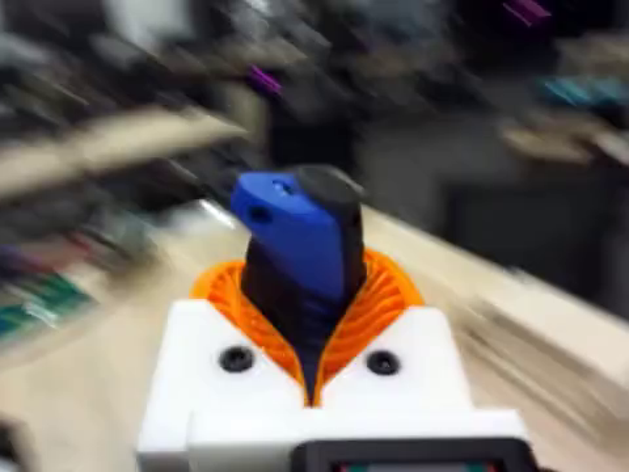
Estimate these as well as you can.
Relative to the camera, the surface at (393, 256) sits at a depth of 0.8 m.
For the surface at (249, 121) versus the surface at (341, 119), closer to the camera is the surface at (341, 119).
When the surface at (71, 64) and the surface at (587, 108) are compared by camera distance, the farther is the surface at (71, 64).
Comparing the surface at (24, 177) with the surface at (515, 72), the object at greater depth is the surface at (515, 72).
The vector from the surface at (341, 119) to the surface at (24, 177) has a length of 1.5 m.
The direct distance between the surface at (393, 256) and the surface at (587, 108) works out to 3.0 m.
